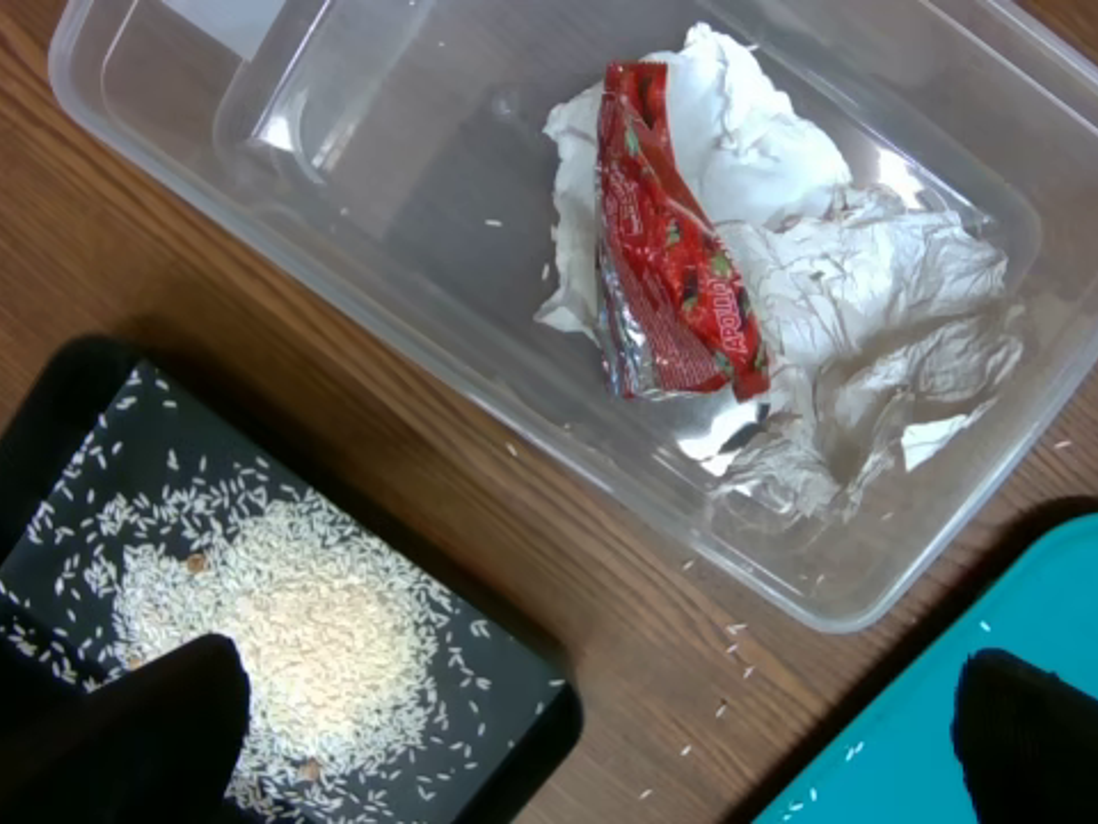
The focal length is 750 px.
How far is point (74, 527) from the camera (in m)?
0.346
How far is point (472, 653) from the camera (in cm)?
34.7
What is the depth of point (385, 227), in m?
0.327
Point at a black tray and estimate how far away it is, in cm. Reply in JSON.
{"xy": [8, 550], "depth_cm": 34.8}
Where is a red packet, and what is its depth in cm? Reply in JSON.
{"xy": [671, 275], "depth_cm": 28.0}
